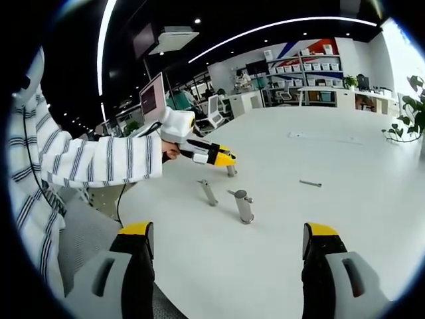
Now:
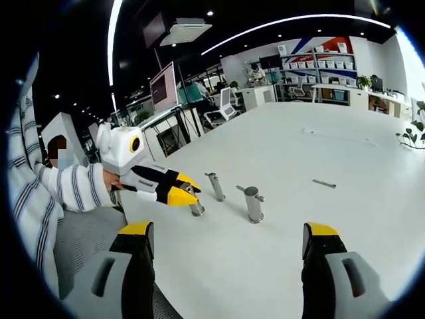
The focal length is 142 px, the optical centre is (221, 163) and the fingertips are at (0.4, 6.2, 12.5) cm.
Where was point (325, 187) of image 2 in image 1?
[311, 187]
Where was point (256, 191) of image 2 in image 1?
[245, 193]
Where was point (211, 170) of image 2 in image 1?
[202, 177]
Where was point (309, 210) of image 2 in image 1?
[297, 209]
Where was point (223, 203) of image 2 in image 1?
[215, 207]
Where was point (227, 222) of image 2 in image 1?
[220, 225]
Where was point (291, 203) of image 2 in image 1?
[279, 203]
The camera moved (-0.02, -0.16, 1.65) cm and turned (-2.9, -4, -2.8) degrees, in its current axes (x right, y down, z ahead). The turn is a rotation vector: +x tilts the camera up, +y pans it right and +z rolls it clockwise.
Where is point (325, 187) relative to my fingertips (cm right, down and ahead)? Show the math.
Same point in image 1: (311, 187)
Lens distortion: too large to triangulate
Depth ≈ 21.7 cm
Right of the camera ≈ 20.1 cm
Down from the camera ≈ 4.7 cm
Offset = (right, down, depth) − fingertips = (20.1, 4.7, 21.7) − (0.4, 6.2, 12.5) = (19.7, -1.5, 9.2) cm
If I closed now, would that point be between the fingertips? no
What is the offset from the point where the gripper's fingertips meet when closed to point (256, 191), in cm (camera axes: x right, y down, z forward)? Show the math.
Same point in image 1: (245, 193)
Lens distortion: small
Without the rotation = (245, 193) rotated by (2.9, 4, 2.8) degrees = (254, 187)
Parallax in y = 187 − 191 = -4 px, too small to triangulate
Depth ≈ 18.4 cm
Right of the camera ≈ 4.7 cm
Down from the camera ≈ 3.7 cm
Offset = (right, down, depth) − fingertips = (4.7, 3.7, 18.4) − (0.4, 6.2, 12.5) = (4.3, -2.5, 5.9) cm
If I closed now, would that point be between the fingertips? no
